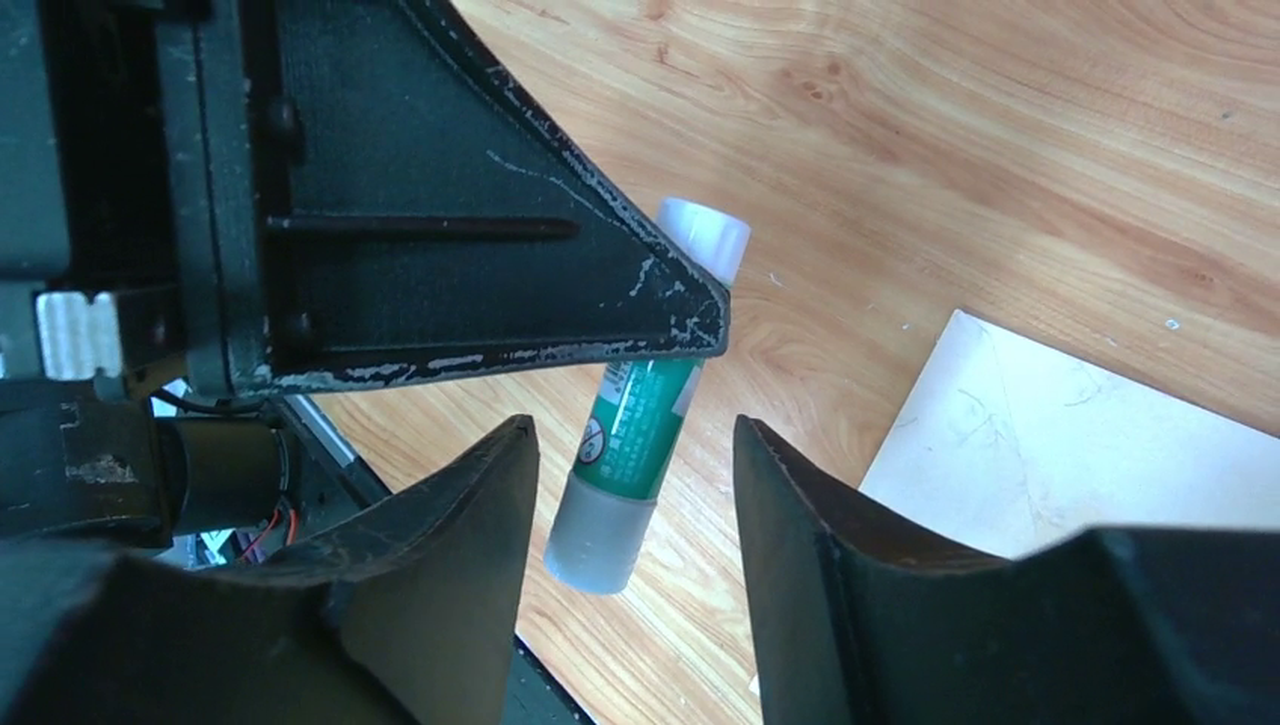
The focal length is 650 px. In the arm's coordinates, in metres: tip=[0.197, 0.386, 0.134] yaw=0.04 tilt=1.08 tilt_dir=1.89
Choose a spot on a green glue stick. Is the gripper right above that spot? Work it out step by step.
Green glue stick: pixel (646, 388)
Going straight down, the gripper lands at: (763, 440)
Offset right in the image ≈ 0.019 m, ignoring height (the point only appears left of the landing spot because of the viewpoint)
Offset up in the image ≈ 0.008 m
Image right, in the arm's axes = (cos(yaw), sin(yaw)) = (cos(0.04), sin(0.04)) = (0.999, 0.040)
Image up, in the arm's axes = (-sin(yaw), cos(yaw)) = (-0.040, 0.999)
Move = offset right × image right + offset up × image up = 0.019 × (0.999, 0.040) + 0.008 × (-0.040, 0.999) = (0.019, 0.009) m
Goal = tip + move = (0.197, 0.386) + (0.019, 0.009) = (0.216, 0.395) m
Length of the move = √(0.019² + 0.009²) = 0.021 m
Lined up (within 0.02 m)? 0.021 ≥ 0.02, so no
